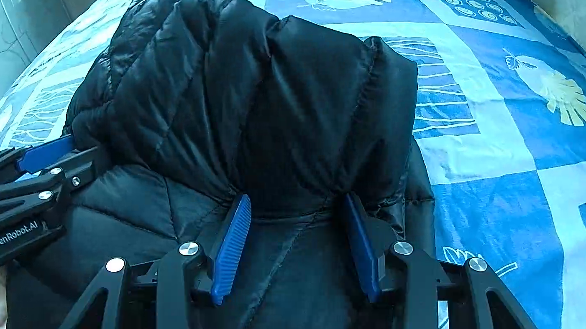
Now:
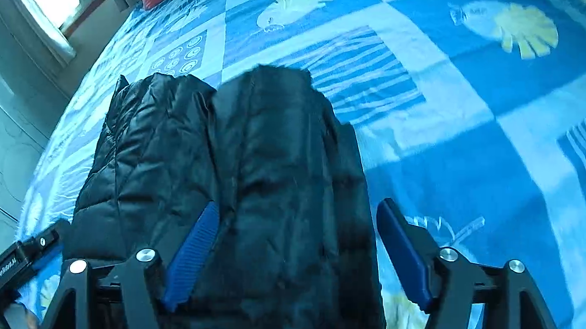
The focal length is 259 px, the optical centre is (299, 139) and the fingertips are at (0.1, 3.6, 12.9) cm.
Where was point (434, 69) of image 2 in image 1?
[489, 104]
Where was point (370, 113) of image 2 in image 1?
[425, 128]
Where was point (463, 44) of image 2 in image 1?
[515, 91]
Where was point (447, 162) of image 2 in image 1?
[493, 199]
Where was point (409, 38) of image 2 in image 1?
[468, 66]
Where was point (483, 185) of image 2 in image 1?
[519, 230]
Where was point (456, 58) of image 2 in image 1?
[509, 101]
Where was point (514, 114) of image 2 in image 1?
[551, 171]
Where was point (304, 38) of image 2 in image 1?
[359, 28]
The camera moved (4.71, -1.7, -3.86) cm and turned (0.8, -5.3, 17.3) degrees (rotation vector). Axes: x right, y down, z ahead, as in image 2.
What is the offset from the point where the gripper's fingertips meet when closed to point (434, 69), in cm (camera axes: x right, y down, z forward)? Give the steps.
Same point in image 1: (489, 104)
Lens distortion: too large to triangulate
Depth by eye ≈ 21.2 cm
Right of the camera ≈ 12.7 cm
Down from the camera ≈ -6.6 cm
From the fingertips = (right, down, depth) - fingertips = (12.7, -6.6, 21.2) - (0.1, 3.6, 12.9) = (12.6, -10.2, 8.3) cm
If I closed now, would that point be between the fingertips? no
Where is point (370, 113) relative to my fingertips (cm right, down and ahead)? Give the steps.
Same point in image 1: (425, 128)
Lens distortion: too large to triangulate
Depth by eye ≈ 21.4 cm
Right of the camera ≈ 6.0 cm
Down from the camera ≈ -2.3 cm
From the fingertips = (right, down, depth) - fingertips = (6.0, -2.3, 21.4) - (0.1, 3.6, 12.9) = (5.9, -5.9, 8.5) cm
If I closed now, would that point be between the fingertips? no
